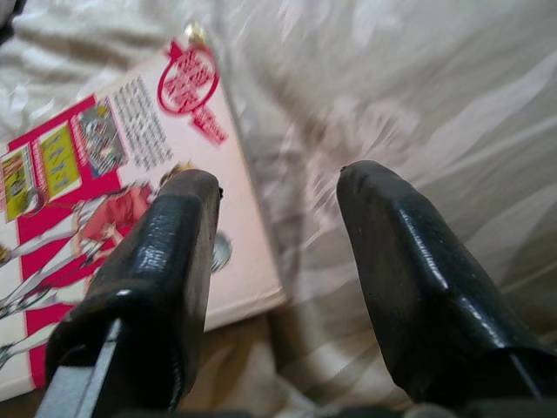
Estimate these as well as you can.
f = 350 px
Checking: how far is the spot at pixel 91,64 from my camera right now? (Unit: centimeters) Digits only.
24.1
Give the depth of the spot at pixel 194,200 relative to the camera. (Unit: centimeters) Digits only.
7.6
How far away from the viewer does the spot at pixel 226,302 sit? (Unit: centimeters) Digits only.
15.0
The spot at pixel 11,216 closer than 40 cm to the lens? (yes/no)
Yes
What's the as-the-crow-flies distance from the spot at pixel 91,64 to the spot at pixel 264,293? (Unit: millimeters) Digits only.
206
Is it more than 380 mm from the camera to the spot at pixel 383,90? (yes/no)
No
